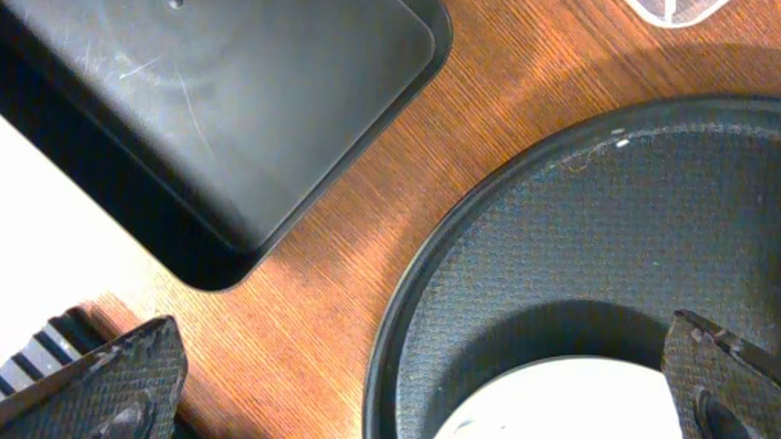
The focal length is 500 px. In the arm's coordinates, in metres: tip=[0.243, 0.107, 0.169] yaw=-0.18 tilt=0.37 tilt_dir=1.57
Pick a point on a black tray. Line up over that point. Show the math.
Black tray: at (720, 208)
Going straight down, the gripper lands at: (449, 198)
Offset right in the image ≈ 0.146 m
Offset up in the image ≈ -0.001 m
Image right, in the arm's axes = (cos(yaw), sin(yaw)) = (cos(-0.18), sin(-0.18)) = (0.984, -0.179)
Image up, in the arm's axes = (-sin(yaw), cos(yaw)) = (0.179, 0.984)
Move = offset right × image right + offset up × image up = 0.146 × (0.984, -0.179) + (-0.001) × (0.179, 0.984) = (0.143, -0.027) m
Goal = tip + move = (0.243, 0.107) + (0.143, -0.027) = (0.386, 0.080) m
Distance to move = √(0.143² + (-0.027)²) = 0.146 m
Lined up before the move (within 0.02 m)? 0.146 ≥ 0.02, so no
